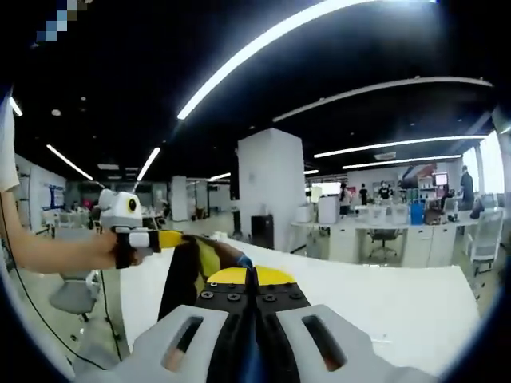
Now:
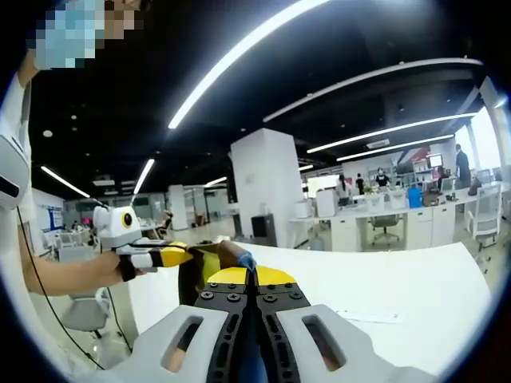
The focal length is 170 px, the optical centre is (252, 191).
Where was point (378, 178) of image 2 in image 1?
[381, 191]
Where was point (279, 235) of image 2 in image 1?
[277, 237]
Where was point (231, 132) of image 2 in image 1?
[240, 128]
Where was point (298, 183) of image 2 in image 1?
[301, 186]
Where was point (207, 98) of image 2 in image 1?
[219, 92]
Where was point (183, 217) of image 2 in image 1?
[183, 209]
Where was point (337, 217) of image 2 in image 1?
[337, 225]
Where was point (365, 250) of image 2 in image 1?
[362, 261]
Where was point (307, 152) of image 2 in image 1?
[314, 156]
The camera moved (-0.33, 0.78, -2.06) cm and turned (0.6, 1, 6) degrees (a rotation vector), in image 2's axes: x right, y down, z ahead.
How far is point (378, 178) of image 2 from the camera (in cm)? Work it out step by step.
Same point in image 1: (381, 191)
Lens distortion: too large to triangulate
Depth by eye ≈ 461.4 cm
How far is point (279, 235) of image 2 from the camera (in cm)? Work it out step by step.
Same point in image 1: (277, 237)
Lens distortion: small
Corrected for the turn = (277, 237) rotated by (-0.6, -1, -6) degrees = (279, 236)
Shift in y = 236 − 235 = 1 px, too small to triangulate
Depth by eye ≈ 313.3 cm
